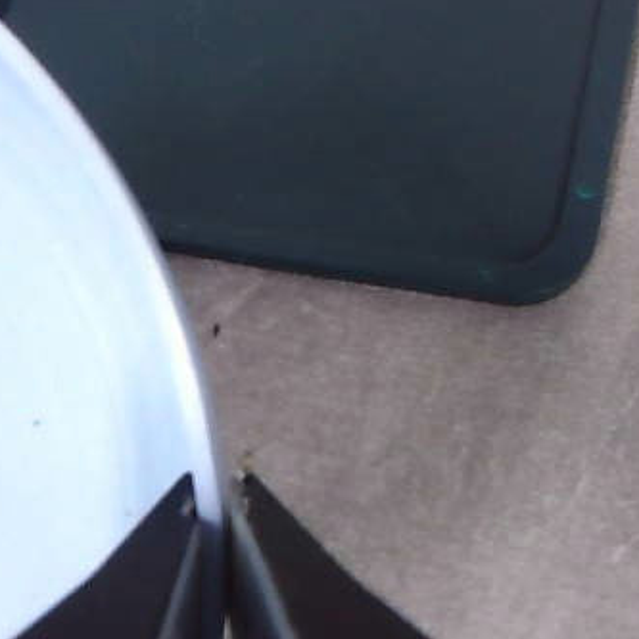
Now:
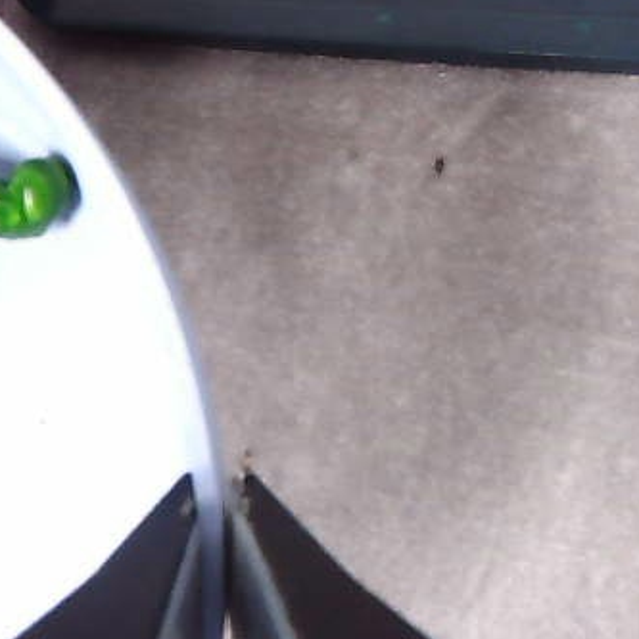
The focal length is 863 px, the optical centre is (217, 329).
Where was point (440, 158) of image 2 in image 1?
[216, 324]
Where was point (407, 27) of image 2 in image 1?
[199, 234]
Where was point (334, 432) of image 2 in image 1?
hidden
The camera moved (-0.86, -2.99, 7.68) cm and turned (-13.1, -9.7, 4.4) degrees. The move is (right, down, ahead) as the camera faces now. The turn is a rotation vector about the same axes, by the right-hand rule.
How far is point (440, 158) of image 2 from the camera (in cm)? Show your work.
Same point in image 1: (216, 324)
Lens distortion: small
With the camera's turn undone = (216, 324) rotated by (13.1, 9.7, -4.4) degrees = (358, 115)
Parallax in x = 358 - 440 = -82 px
Pixels from centre = 358 - 217 = 141 px
Depth = (focal length * move right - pixels from centre * move ahead) / parallax = (863 * (-0.86) - 141 * 7.68) / (-82) = (-742.18 - 1082.88) / (-82) = -1825.06 / (-82) = 22.3 cm
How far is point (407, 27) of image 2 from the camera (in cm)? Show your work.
Same point in image 1: (199, 234)
Lens distortion: small
With the camera's turn undone = (199, 234) rotated by (13.1, 9.7, -4.4) degrees = (334, 19)
Parallax in x = 334 - 407 = -73 px
Pixels from centre = 334 - 217 = 117 px
Depth = (focal length * move right - pixels from centre * move ahead) / parallax = (863 * (-0.86) - 117 * 7.68) / (-73) = (-742.18 - 898.56) / (-73) = -1640.74 / (-73) = 22.5 cm
